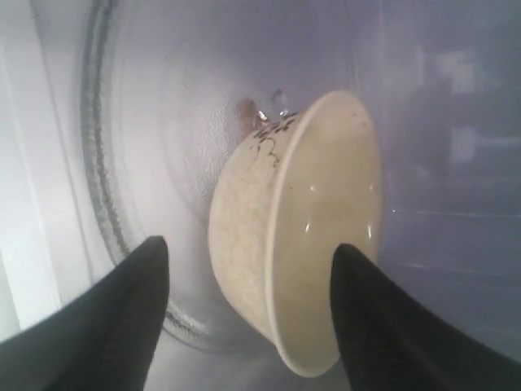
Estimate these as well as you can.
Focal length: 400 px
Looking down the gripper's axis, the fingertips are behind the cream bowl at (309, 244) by 9 cm.
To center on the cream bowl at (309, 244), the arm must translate right.
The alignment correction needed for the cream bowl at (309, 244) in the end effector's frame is 3 cm to the right and 4 cm down.
